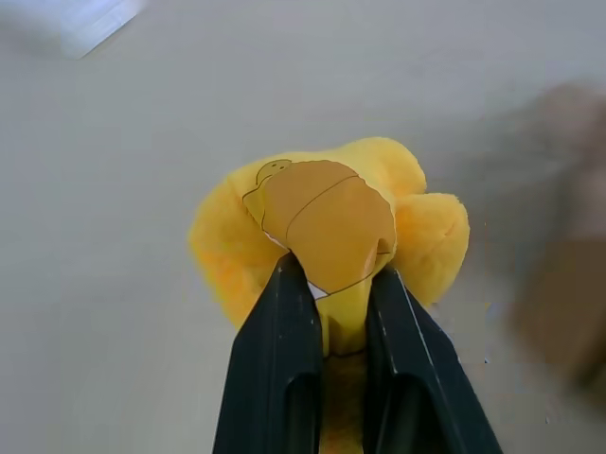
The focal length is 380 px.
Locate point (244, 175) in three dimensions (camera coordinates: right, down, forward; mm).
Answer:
(-15, -14, 99)

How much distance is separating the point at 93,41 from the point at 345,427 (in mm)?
421

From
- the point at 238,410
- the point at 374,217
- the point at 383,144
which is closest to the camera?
the point at 238,410

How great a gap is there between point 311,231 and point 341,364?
0.03 metres

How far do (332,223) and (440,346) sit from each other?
3.1 centimetres

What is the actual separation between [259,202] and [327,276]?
0.03m

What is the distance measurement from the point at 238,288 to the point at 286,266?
0.092ft

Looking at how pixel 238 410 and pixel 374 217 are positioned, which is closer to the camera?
pixel 238 410

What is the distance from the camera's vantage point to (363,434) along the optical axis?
0.228ft

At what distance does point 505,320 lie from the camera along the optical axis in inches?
7.48

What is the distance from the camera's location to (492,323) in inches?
7.48

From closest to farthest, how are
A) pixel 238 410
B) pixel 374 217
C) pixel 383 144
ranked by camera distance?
pixel 238 410 → pixel 374 217 → pixel 383 144

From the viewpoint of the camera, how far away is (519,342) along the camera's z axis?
0.18 meters

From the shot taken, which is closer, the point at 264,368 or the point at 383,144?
the point at 264,368

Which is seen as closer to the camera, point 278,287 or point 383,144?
point 278,287

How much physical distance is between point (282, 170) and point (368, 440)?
0.06 metres

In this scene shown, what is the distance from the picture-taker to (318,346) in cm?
6.2

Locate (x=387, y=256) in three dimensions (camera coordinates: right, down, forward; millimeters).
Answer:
(17, 6, 76)

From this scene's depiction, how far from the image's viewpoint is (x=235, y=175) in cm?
10.1

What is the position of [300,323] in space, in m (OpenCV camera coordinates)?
(0.000, 0.017, 0.064)

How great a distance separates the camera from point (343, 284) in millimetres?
71

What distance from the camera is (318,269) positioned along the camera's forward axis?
7.4 centimetres

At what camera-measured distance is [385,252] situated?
76 mm
